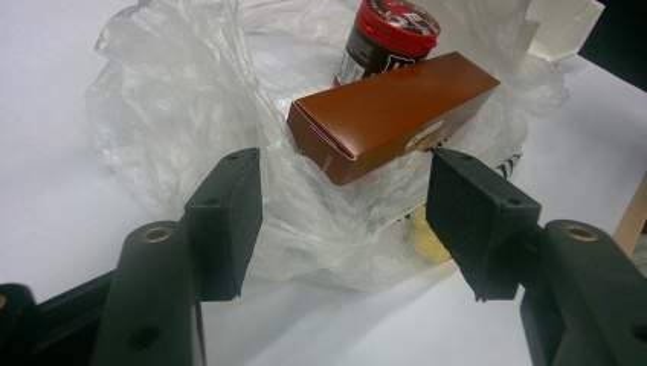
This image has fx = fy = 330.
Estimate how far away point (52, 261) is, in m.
0.145
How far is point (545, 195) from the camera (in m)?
0.283
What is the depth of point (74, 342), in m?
0.061
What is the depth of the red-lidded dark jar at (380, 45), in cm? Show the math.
True size ≈ 5.7 cm
Edges: (349, 35), (420, 59)
Size in pixels = sqrt((420 - 349)^2 + (59 - 35)^2) = 75 px
Depth = focal length * true size / size in pixels = 330 * 5.7 / 75 = 25.1 cm
